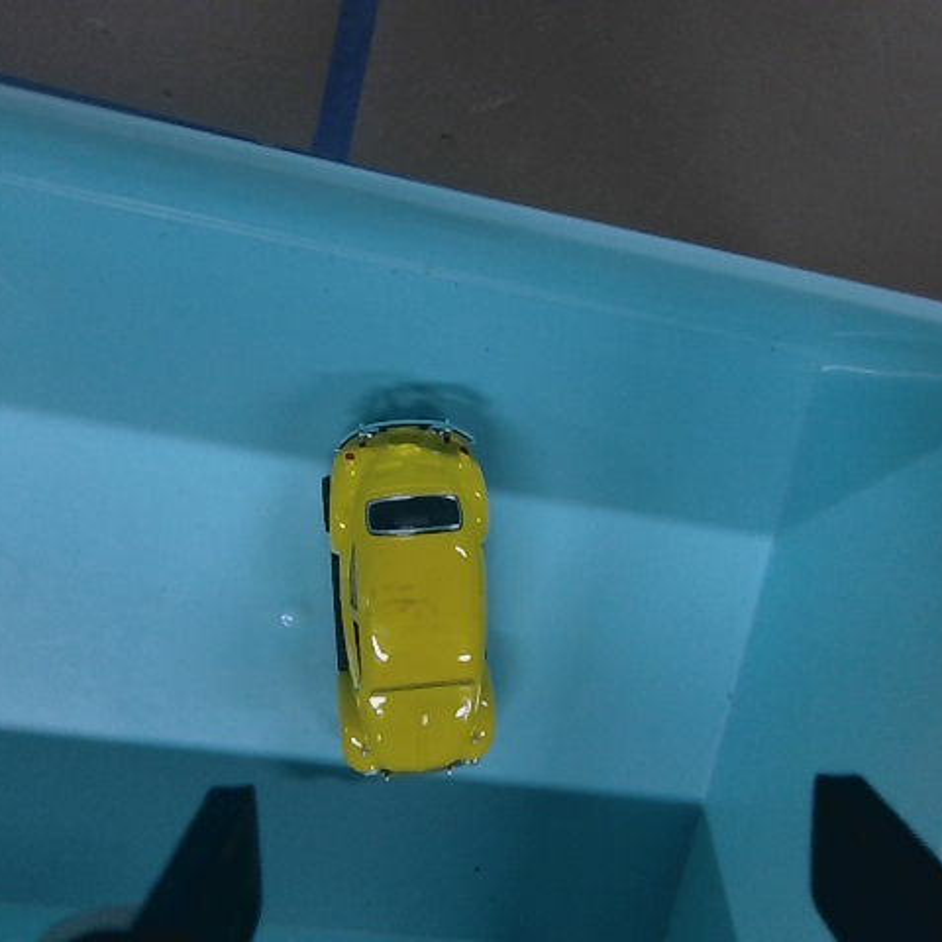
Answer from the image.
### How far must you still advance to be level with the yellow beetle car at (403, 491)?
roughly 0.090 metres

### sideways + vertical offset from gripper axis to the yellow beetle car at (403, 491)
left 0.028 metres, then up 0.045 metres

